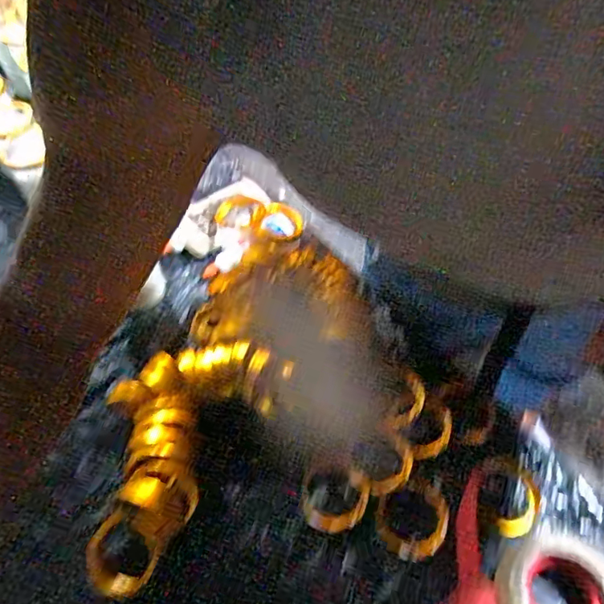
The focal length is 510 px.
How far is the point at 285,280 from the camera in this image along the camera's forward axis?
626 millimetres

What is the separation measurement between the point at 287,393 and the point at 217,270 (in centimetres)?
21.6

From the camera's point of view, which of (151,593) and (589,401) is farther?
(589,401)

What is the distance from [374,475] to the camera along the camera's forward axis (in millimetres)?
553

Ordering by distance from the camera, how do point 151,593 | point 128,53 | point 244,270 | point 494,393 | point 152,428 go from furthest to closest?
point 244,270, point 494,393, point 152,428, point 151,593, point 128,53

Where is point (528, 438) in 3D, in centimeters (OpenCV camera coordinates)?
(25.8, 15.6, 58.3)

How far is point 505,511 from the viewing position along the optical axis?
54.0 centimetres

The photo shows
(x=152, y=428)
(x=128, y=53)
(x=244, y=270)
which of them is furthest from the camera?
(x=244, y=270)

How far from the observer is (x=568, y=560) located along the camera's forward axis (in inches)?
20.13

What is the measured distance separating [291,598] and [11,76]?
0.828 metres

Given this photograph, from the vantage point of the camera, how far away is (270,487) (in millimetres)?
533

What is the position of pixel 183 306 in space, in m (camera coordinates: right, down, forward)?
(-0.157, 0.006, 0.678)

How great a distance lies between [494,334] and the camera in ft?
1.896

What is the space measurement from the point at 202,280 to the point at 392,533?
387 mm

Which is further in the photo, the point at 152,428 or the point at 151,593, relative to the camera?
the point at 152,428

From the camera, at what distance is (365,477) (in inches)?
21.71

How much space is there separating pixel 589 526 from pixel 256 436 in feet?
1.181

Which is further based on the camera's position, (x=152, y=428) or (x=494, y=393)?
(x=494, y=393)

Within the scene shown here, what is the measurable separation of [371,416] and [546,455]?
0.201m

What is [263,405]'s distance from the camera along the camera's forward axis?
1.820 ft

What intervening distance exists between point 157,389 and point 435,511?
32.2cm

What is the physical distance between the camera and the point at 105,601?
1.504 feet

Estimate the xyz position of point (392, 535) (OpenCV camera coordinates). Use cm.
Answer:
(9.3, 23.9, 52.6)
